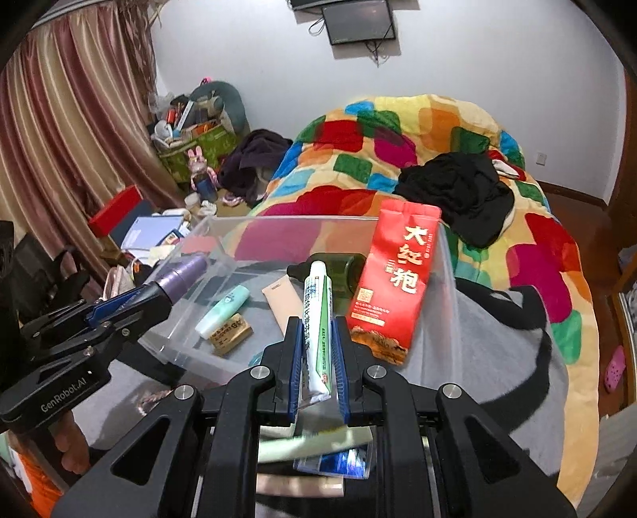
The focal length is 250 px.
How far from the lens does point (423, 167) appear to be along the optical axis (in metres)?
0.588

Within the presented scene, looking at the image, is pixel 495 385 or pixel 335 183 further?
pixel 335 183

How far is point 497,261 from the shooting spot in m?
0.381

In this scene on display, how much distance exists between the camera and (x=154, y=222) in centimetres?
79.6

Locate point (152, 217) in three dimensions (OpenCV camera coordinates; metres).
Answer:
(-0.634, -0.186, 0.812)

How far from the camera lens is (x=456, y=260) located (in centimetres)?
40.8

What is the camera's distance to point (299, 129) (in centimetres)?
159.6

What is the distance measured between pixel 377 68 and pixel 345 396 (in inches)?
65.83

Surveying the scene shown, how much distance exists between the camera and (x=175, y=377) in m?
0.197

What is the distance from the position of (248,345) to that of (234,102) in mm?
1807

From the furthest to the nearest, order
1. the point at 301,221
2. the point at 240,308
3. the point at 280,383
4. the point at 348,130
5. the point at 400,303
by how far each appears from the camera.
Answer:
the point at 348,130 → the point at 240,308 → the point at 301,221 → the point at 400,303 → the point at 280,383

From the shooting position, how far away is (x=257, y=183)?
0.924 m

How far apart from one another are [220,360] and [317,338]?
62 millimetres

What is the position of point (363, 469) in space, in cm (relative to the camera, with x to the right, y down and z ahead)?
(3.3, 13.3, 11.6)

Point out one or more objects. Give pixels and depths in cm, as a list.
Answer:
- small tan bar (233,333): 21.7 cm
- beige tube (285,303): 23.6 cm
- red tea packet (394,287): 18.6 cm
- mint tube (223,311): 23.6 cm
- blue box (335,462): 12.3 cm
- pale green tube (315,442): 12.7 cm

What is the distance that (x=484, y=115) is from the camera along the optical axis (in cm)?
56.2

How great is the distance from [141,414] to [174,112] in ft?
6.886

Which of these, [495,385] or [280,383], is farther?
[495,385]
